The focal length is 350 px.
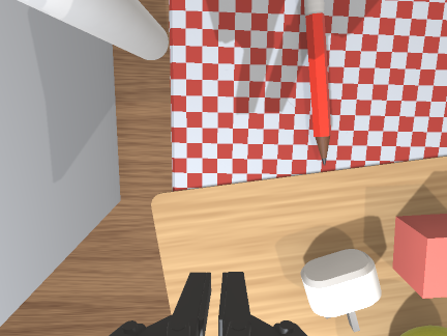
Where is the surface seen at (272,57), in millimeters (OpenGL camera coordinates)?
(29, 65, -208)

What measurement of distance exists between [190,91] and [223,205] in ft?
0.242

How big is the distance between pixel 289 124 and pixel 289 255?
8.7 cm

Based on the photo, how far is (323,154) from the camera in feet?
0.696

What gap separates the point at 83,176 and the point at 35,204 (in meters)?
0.183

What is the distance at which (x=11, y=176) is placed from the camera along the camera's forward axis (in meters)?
0.472

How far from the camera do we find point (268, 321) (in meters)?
0.242

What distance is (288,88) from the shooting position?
211mm

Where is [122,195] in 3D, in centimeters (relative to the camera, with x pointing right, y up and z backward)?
(-27.3, -7.4, -96.9)

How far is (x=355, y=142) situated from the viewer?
218mm

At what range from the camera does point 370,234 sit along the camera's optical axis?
0.229 m

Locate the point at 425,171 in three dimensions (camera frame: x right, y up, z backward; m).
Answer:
(0.130, -0.002, -0.221)

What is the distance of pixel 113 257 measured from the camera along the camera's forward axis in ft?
3.300

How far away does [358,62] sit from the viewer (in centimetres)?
20.8

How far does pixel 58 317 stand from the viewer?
1.043 meters
